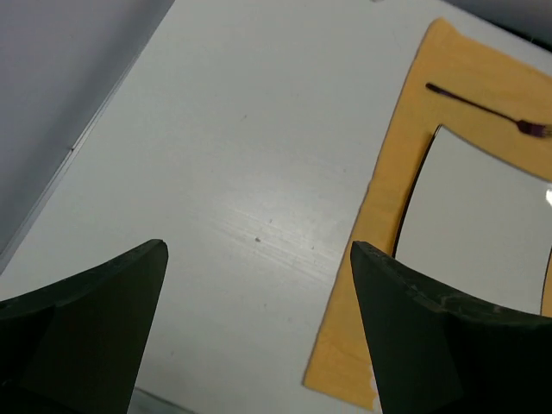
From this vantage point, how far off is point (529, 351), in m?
Around 0.049 m
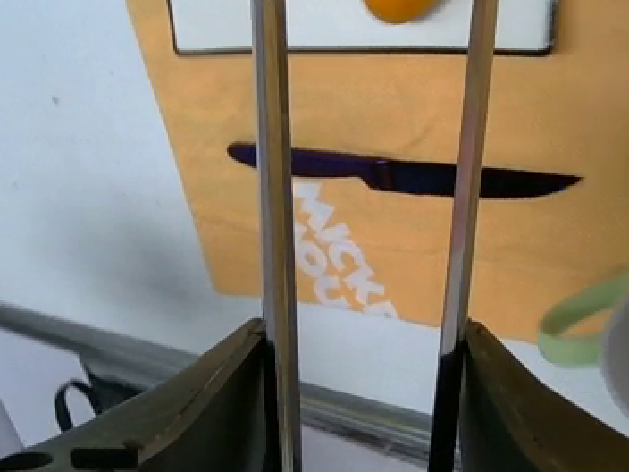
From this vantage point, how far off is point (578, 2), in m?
Around 0.284 m
